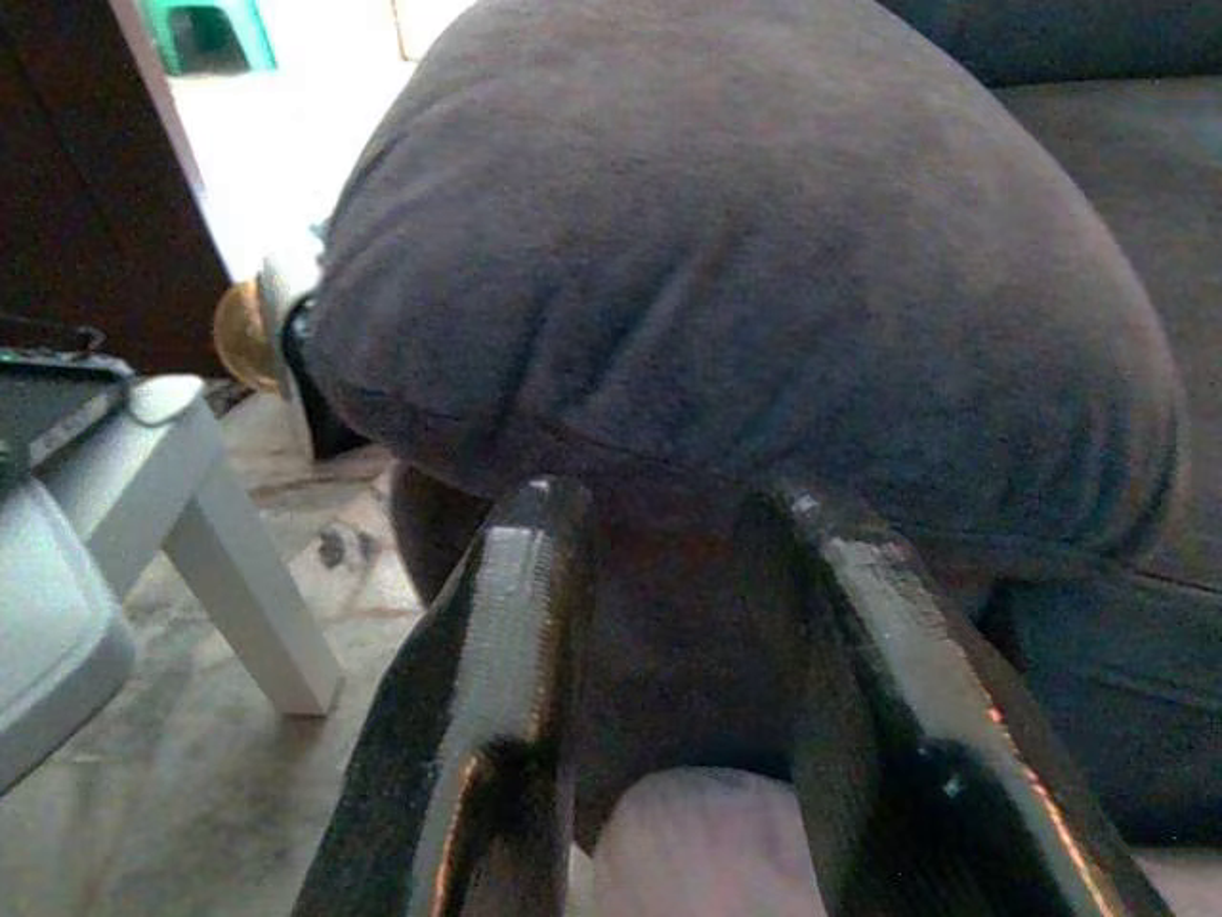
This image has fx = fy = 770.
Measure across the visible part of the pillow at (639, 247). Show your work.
Actual span ~ 21.3 cm
Endpoints: (336, 209), (1152, 313)
Span in pixels = sqrt((1152 - 336)**2 + (313 - 209)**2) = 823 px
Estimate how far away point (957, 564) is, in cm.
20.5
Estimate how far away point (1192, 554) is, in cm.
26.7
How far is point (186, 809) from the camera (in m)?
0.635
